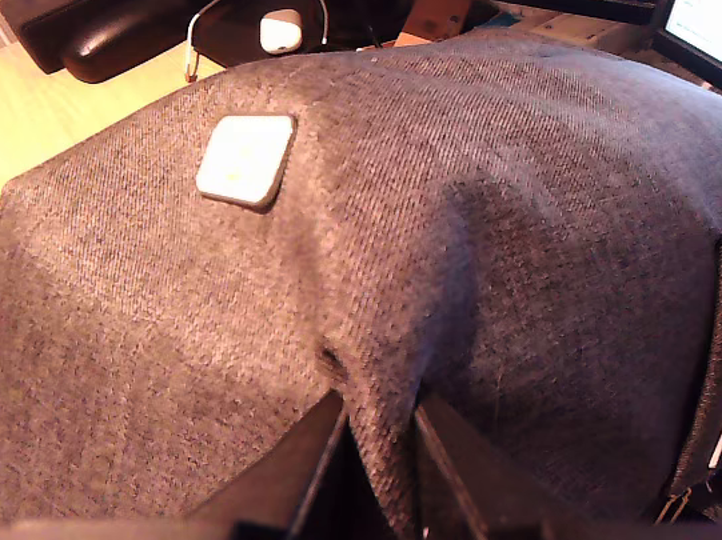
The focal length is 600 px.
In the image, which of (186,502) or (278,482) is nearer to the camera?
(278,482)

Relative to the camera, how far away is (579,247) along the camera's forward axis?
0.155m

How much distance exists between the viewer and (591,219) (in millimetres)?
157

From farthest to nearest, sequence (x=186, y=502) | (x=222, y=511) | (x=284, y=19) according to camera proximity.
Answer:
(x=284, y=19) → (x=186, y=502) → (x=222, y=511)

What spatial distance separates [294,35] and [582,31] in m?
0.298

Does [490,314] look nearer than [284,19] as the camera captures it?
Yes

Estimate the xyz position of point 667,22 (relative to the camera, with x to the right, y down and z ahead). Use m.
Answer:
(0.227, -0.184, 0.446)

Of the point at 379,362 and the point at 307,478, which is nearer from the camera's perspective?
the point at 307,478

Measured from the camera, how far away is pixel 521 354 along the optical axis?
0.146 meters

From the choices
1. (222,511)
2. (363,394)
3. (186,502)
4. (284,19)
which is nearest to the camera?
(222,511)

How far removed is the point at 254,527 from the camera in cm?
6.1

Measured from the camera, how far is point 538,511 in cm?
7.8

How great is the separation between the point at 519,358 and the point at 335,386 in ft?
0.156

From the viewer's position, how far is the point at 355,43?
2.138 feet

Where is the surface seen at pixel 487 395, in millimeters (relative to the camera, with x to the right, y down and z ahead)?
(30, 30, 142)

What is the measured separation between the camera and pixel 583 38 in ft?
1.773

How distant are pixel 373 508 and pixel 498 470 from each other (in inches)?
1.36

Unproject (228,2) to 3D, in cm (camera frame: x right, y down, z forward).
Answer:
(-15.9, -32.4, 73.8)

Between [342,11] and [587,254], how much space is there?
0.613 meters

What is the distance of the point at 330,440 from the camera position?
0.331ft

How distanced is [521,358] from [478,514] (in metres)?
0.072

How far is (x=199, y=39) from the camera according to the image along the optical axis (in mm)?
708
